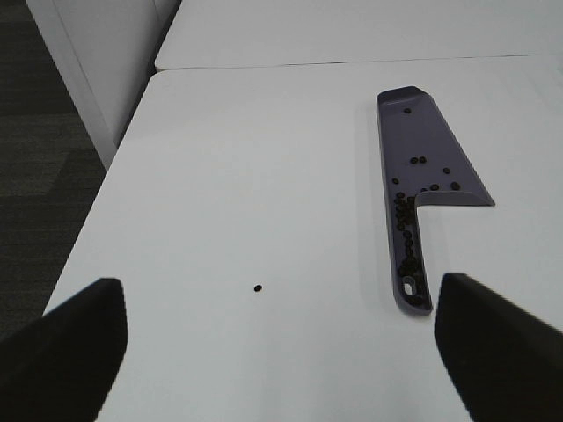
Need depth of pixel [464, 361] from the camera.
10.7 cm

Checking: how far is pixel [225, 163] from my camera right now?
51.5 cm

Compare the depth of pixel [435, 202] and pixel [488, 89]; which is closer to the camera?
Pixel [435, 202]

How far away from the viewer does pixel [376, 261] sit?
41.4 cm

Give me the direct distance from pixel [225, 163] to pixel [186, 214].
8.3 cm

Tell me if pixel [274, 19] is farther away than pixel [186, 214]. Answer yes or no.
Yes

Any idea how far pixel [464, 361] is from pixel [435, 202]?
36.7 cm

